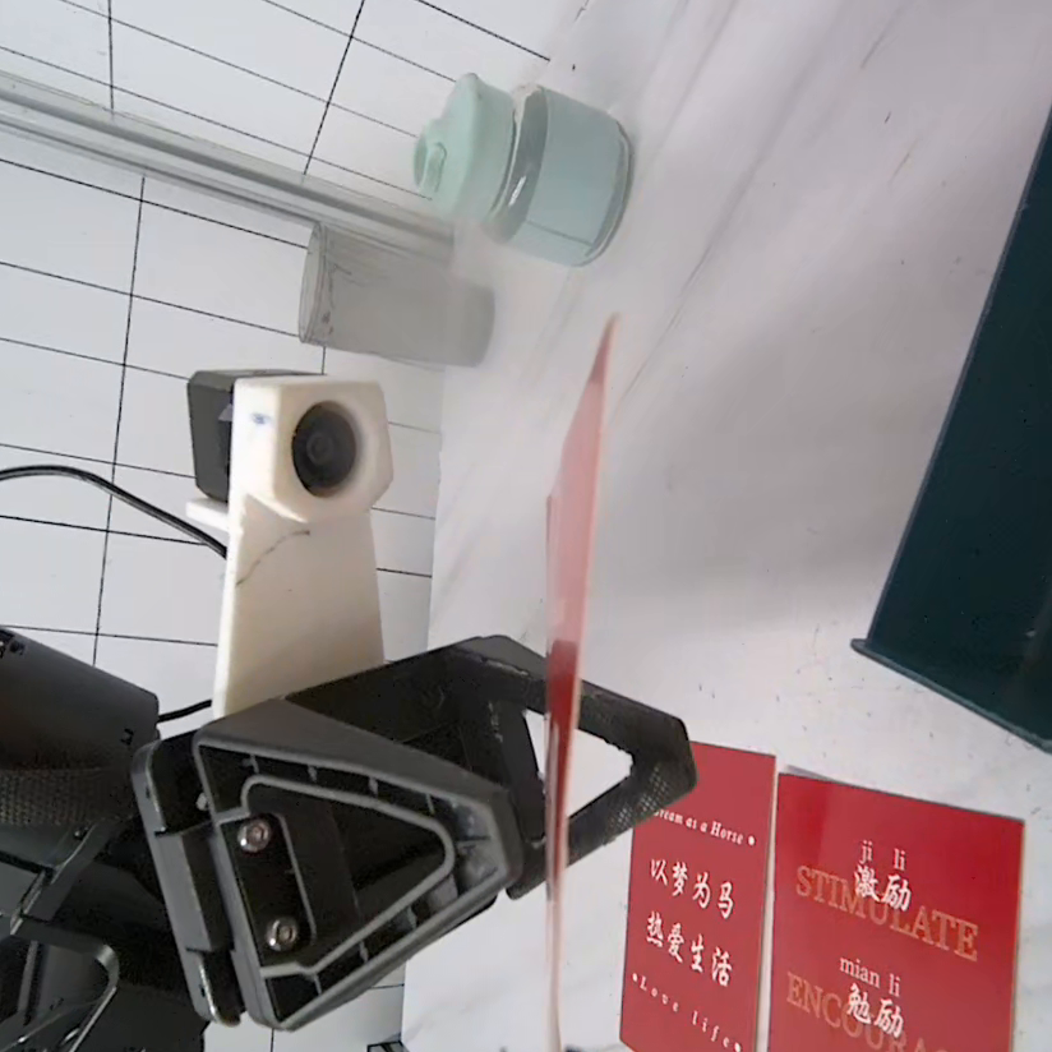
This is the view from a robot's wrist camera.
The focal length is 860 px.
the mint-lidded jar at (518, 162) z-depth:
0.473 meters
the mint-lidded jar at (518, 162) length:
0.117 meters
